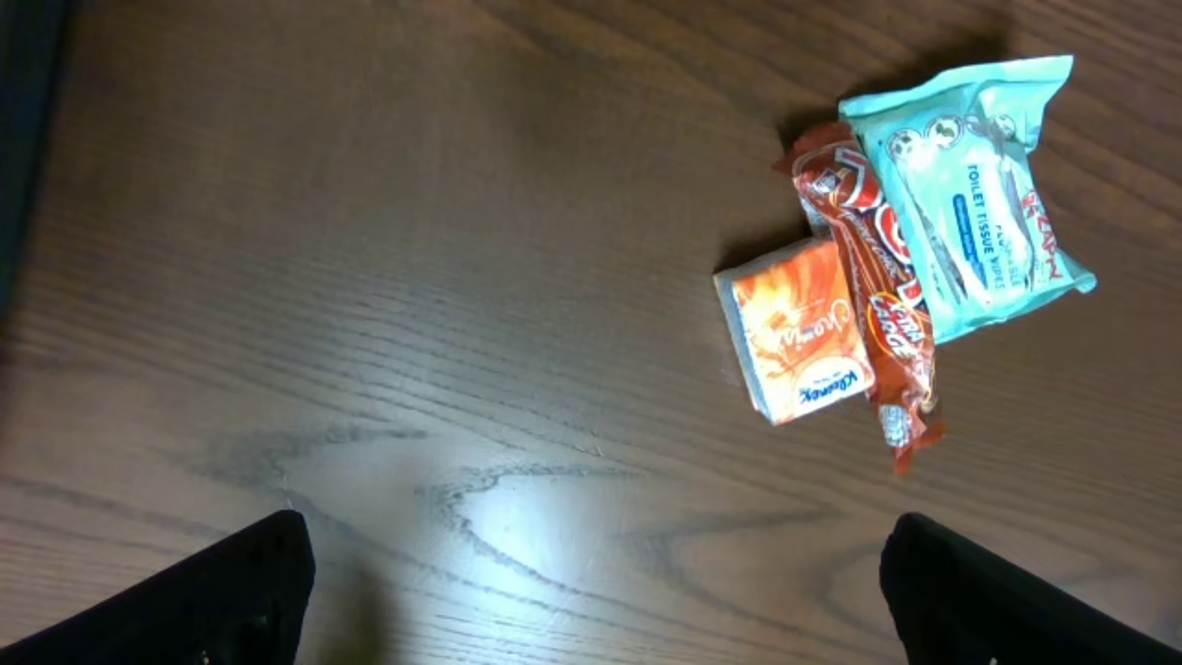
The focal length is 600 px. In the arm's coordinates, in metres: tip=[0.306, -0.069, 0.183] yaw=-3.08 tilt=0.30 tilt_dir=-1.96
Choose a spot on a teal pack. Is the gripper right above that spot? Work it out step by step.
Teal pack: pixel (946, 132)
Going straight down, the gripper lands at: (539, 327)
Error right in the picture ≈ 0.170 m
Error up in the picture ≈ 0.090 m
Picture right, in the arm's axes = (cos(yaw), sin(yaw)) = (cos(-3.08), sin(-3.08)) = (-0.998, -0.062)
Picture up, in the arm's axes = (-sin(yaw), cos(yaw)) = (0.062, -0.998)
Move = error right * picture right + error up * picture up = 0.170 * (-0.998, -0.062) + 0.090 * (0.062, -0.998) = (-0.164, -0.100) m
New position = tip + move = (0.306, -0.069) + (-0.164, -0.100) = (0.142, -0.169) m
Distance to move = sqrt((-0.164)^2 + (-0.100)^2) = 0.192 m
Lined up (within 0.02 m)? 0.192 >= 0.02, so no
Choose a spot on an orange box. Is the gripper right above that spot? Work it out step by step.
Orange box: pixel (785, 296)
Going straight down, the gripper lands at: (539, 327)
Error right in the picture ≈ 0.104 m
Error up in the picture ≈ 0.020 m
Picture right, in the arm's axes = (cos(yaw), sin(yaw)) = (cos(-3.08), sin(-3.08)) = (-0.998, -0.062)
Picture up, in the arm's axes = (-sin(yaw), cos(yaw)) = (0.062, -0.998)
Move = error right * picture right + error up * picture up = 0.104 * (-0.998, -0.062) + 0.020 * (0.062, -0.998) = (-0.103, -0.026) m
New position = tip + move = (0.306, -0.069) + (-0.103, -0.026) = (0.203, -0.095) m
Distance to move = sqrt((-0.103)^2 + (-0.026)^2) = 0.106 m
Lined up (within 0.02 m)? 0.106 >= 0.02, so no
